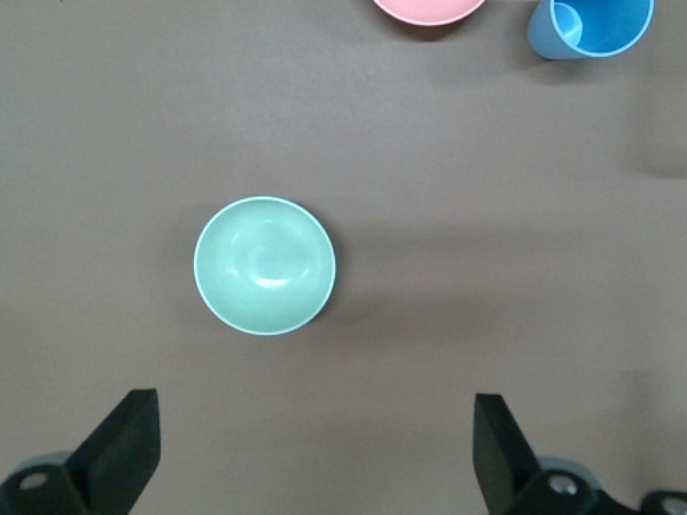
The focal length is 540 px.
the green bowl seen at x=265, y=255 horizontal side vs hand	left
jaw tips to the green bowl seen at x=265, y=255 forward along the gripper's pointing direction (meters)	0.388
